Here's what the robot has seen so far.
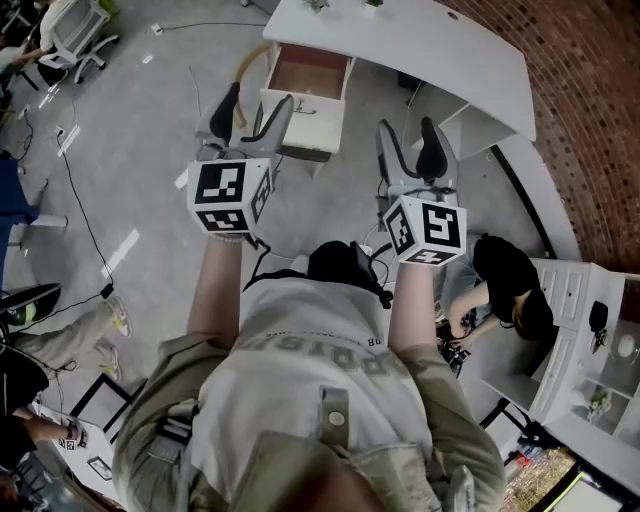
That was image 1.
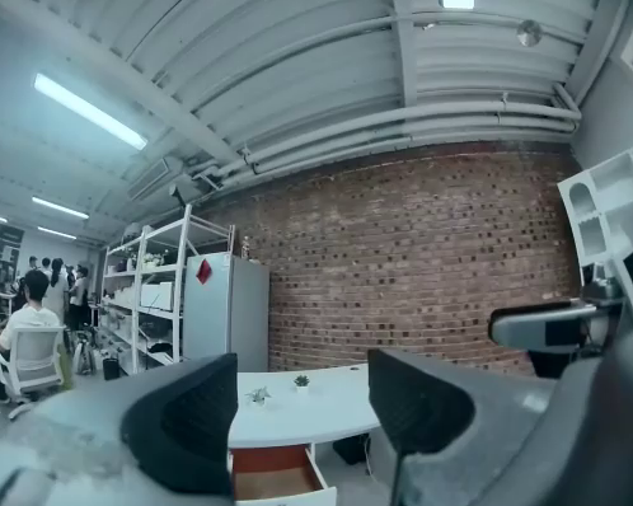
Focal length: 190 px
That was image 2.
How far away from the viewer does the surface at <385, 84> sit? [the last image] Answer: 1.28 m or so.
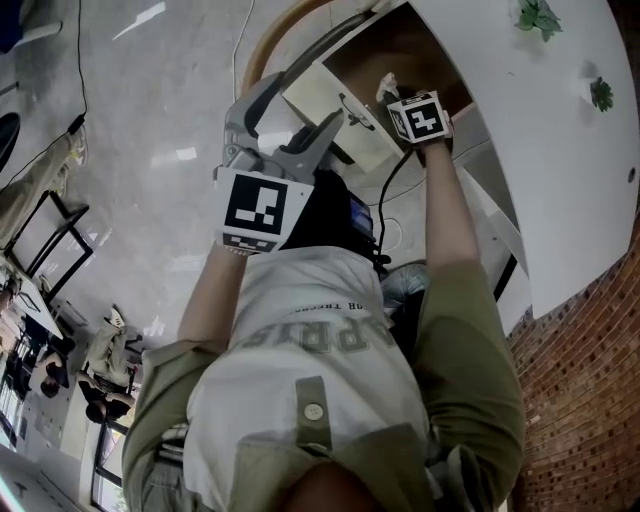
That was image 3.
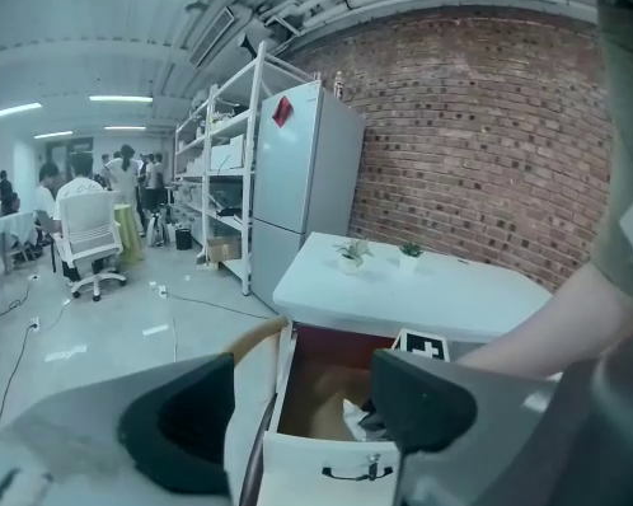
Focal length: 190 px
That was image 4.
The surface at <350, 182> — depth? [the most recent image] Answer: I'd say 1.29 m.
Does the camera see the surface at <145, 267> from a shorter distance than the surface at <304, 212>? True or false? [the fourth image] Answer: false
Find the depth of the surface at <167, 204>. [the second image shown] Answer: The surface at <167, 204> sits about 2.42 m away.
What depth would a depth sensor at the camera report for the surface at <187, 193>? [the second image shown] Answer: Maybe 2.14 m.
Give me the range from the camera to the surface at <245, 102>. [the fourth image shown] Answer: That's 1.64 m.
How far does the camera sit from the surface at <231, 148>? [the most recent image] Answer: About 1.39 m from the camera.
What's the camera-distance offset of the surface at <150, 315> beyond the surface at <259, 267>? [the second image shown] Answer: Looks like 0.26 m.
